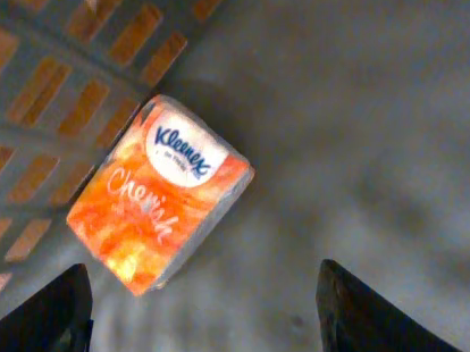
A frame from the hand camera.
(1) Not the length, the width: how wide is the orange Kleenex pack at (171, 178)? Use centimetres. No need to be exact.
Solution: around 8 centimeters
(2) Depth estimate for the orange Kleenex pack at (171, 178), please. Use centimetres. No need to be exact.
Solution: around 16 centimeters
